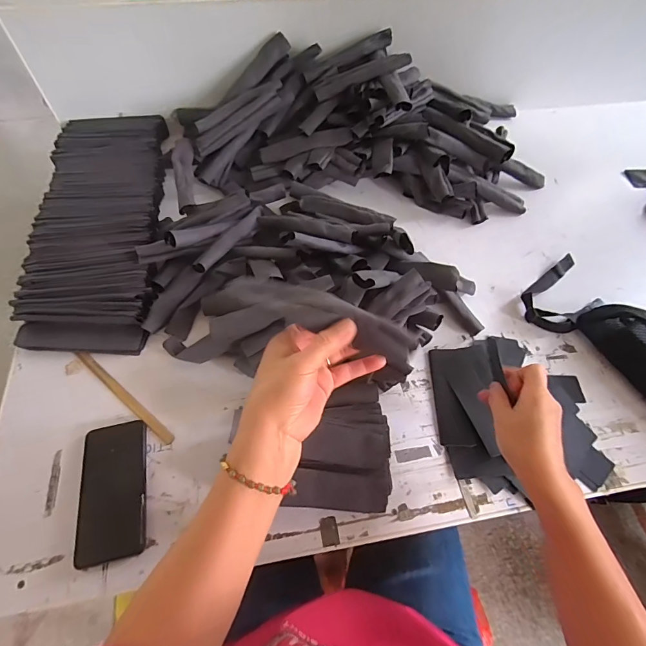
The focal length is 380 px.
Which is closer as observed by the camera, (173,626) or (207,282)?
(173,626)

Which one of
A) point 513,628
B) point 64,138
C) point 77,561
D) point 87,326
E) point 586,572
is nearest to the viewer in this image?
point 586,572

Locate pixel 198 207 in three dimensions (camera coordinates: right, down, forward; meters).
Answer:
(-0.229, -0.212, 0.689)

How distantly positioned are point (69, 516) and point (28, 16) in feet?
5.684

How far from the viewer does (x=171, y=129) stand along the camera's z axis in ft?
2.852

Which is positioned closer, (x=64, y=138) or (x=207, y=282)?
(x=207, y=282)

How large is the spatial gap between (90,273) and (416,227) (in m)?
0.590

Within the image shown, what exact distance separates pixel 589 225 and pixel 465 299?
35.1 cm

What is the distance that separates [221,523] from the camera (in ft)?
0.934

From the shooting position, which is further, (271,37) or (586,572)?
(271,37)

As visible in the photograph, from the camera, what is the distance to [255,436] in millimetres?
298

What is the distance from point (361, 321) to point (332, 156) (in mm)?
528

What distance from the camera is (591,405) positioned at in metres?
0.581

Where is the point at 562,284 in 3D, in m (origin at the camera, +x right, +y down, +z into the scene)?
(0.448, -0.072, 0.704)

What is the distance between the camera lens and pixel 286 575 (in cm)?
52.6

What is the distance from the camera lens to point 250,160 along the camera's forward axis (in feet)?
2.620

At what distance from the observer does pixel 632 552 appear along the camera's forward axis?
1.167m

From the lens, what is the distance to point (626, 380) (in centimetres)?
60.0

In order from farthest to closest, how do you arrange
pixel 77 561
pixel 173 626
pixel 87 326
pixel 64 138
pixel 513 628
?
pixel 513 628, pixel 64 138, pixel 87 326, pixel 77 561, pixel 173 626

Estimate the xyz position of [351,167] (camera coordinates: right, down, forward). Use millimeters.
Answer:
(56, -305, 741)

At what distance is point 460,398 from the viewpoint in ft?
1.851

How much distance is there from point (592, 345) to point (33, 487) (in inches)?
33.77

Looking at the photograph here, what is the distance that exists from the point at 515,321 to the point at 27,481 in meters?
0.768
